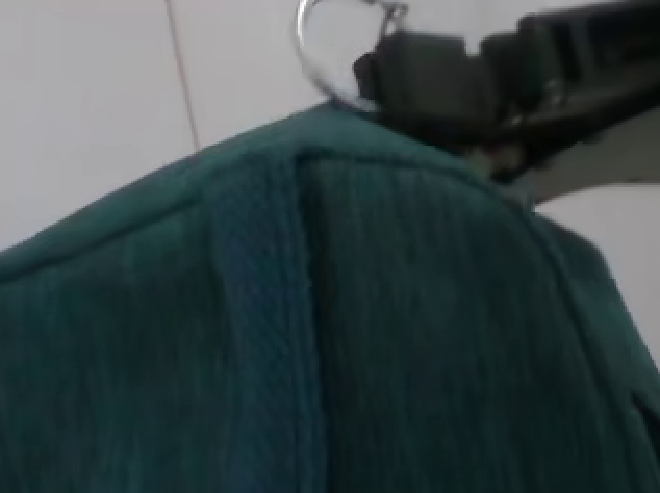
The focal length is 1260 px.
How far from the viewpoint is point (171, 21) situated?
677 millimetres

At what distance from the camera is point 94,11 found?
631 mm

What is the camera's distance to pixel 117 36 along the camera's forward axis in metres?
0.642

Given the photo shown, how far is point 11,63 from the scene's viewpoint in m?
0.584

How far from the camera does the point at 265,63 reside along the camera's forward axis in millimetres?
739

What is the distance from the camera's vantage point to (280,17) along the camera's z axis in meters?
0.757

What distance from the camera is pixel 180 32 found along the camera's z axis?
0.681 metres

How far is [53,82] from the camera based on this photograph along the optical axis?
1.977 ft

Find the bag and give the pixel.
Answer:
(288, 475)
